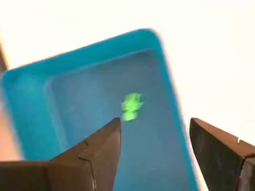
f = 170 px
Operator: From this vantage point, how far off is the teal tray at pixel x=75, y=111? Report lengths in cm. No need to be exact. Leave out the unit.
Robot: 25
Operator: From this vantage point, how far off is the bright green trinket at pixel x=131, y=107? Report lengths in cm. No need to be exact. Leave out the unit.
Robot: 23
Operator: From this vantage point, how far off is the spot at x=71, y=72? Report lengths in cm. No need to be exact. Leave out the unit.
Robot: 25
Operator: From this vantage point, how far off is the spot at x=5, y=153? Report lengths in cm. No need to be exact. Leave out the unit.
Robot: 29
